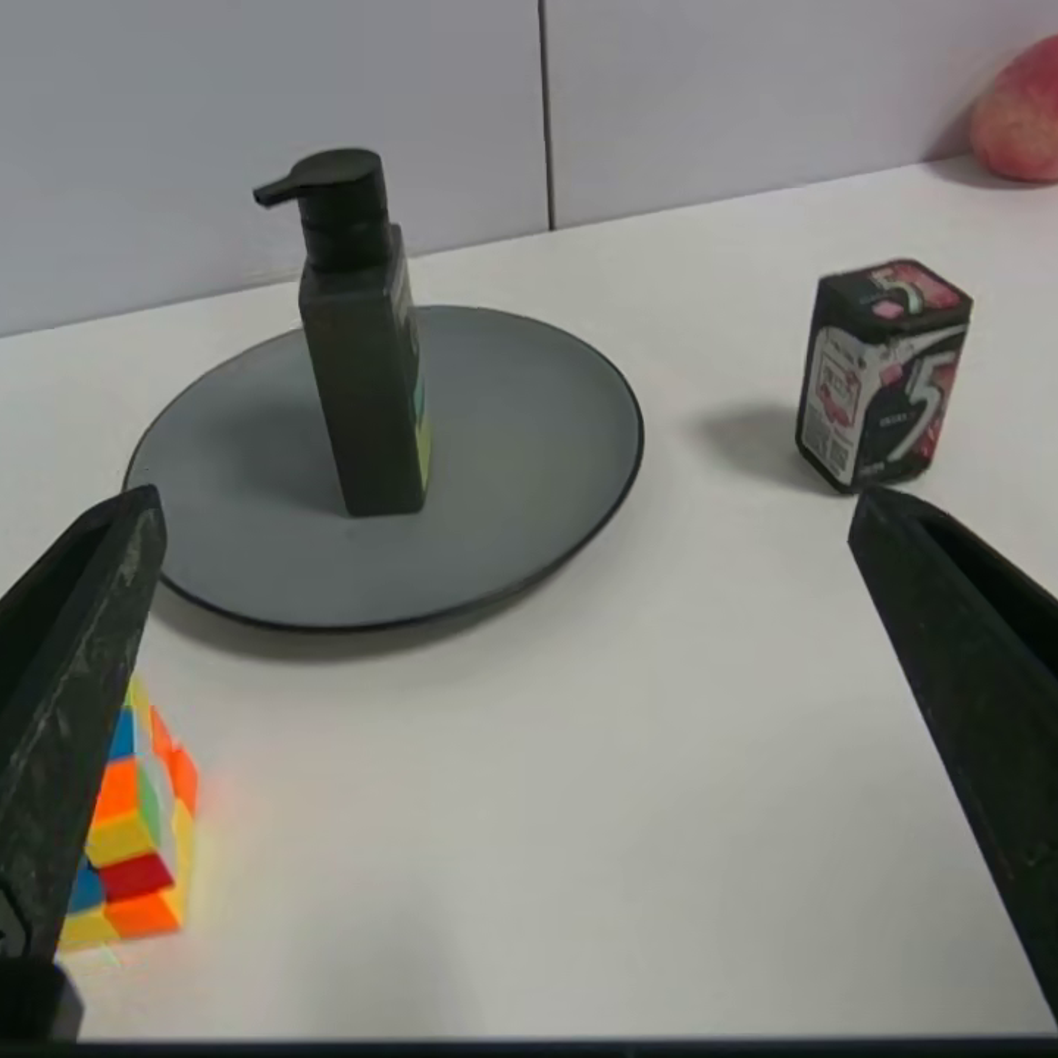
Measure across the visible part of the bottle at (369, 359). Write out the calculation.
Physical span: about 14.4 cm
Edge pixels: (311, 156), (414, 512)
Apparent span = sqrt((414 - 311)^2 + (512 - 156)^2) = 371 px
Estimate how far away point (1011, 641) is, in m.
0.089
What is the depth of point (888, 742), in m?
0.297
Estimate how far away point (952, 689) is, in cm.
9.8
